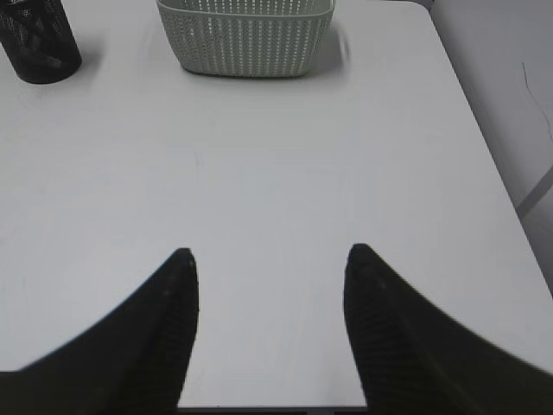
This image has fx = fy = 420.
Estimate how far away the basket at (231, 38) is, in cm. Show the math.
Physical size ≈ 16.9 cm
Opposite edges: (168, 38), (320, 38)
Size in pixels = 320 - 168 = 152 px
Distance = focal length · physical size / size in pixels = 420 · 16.9 / 152 = 46.7 cm
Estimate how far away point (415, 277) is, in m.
0.359
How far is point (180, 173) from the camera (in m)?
0.418
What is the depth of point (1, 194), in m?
0.395
